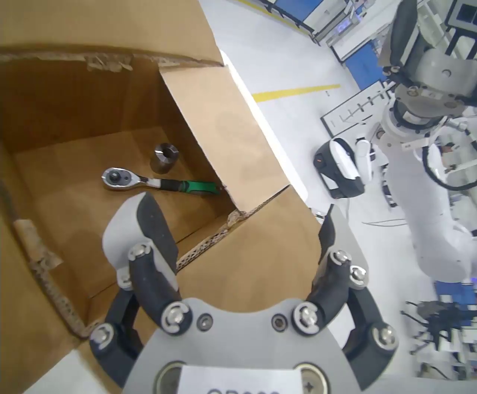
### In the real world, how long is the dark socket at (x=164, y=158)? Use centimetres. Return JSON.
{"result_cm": 5.7}

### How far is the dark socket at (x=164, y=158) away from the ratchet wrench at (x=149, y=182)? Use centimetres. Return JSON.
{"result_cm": 4.8}

